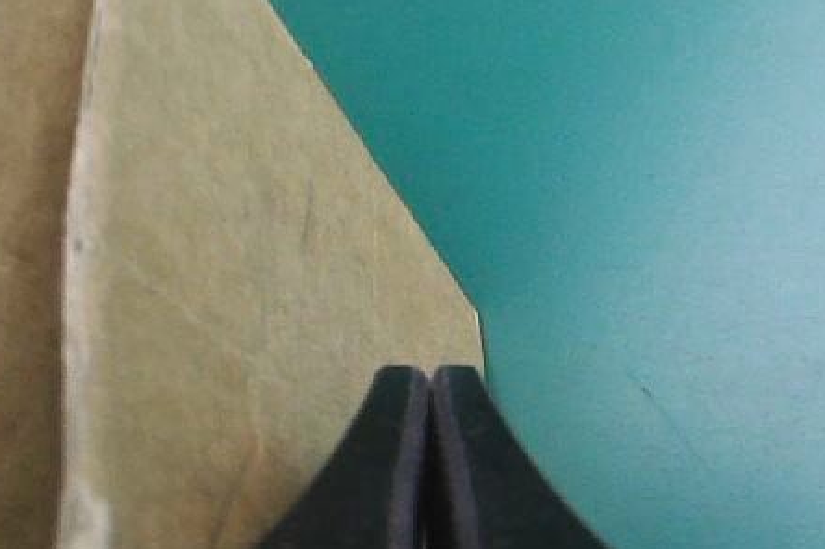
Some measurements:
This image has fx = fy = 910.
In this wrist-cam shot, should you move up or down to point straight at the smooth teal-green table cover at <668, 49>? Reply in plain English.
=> In the camera picture, the vertical way to aim at the smooth teal-green table cover at <668, 49> is up.
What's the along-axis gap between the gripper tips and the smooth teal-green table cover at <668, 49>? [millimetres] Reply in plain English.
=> Depth-wise, along the approach, the smooth teal-green table cover at <668, 49> lies in front of the fingers by 176mm.
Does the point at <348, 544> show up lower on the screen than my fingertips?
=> Yes.
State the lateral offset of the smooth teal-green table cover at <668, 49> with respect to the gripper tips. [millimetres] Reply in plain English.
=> The lateral shift required before the jaws line up with the smooth teal-green table cover at <668, 49> is 75mm to the right.
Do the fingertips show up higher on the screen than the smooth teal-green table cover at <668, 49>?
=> No.
